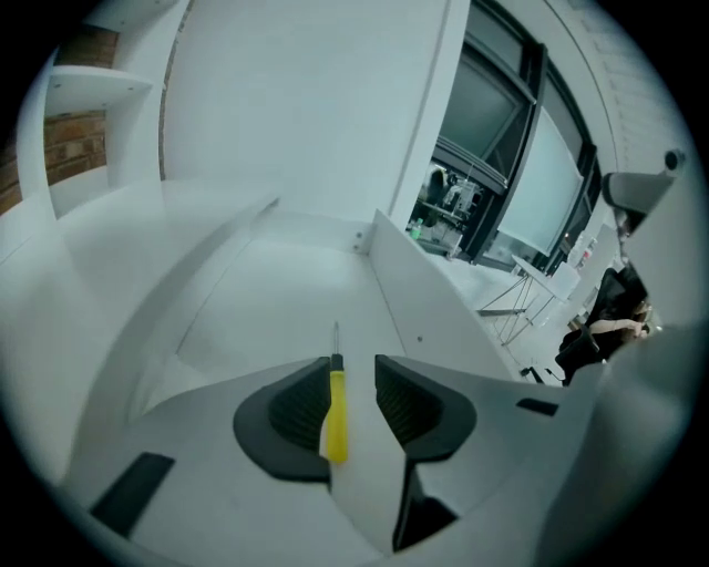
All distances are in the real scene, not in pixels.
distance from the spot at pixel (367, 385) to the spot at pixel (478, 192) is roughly one hundred fifty-seven centimetres
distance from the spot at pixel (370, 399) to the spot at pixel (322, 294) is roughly sixteen centimetres
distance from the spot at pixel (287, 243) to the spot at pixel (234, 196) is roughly seventeen centimetres
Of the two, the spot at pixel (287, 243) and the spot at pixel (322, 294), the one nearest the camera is the spot at pixel (322, 294).
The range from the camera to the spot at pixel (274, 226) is thirty-four centimetres.
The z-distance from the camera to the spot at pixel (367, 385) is sixteen centimetres.
